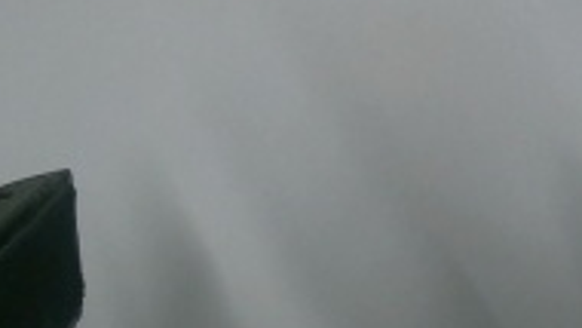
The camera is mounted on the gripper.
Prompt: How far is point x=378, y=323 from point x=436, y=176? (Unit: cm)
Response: 3.4 cm

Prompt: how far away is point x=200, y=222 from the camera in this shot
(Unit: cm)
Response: 13.6 cm

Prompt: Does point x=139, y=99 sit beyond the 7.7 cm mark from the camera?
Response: yep

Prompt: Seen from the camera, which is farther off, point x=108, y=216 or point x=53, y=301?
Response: point x=108, y=216

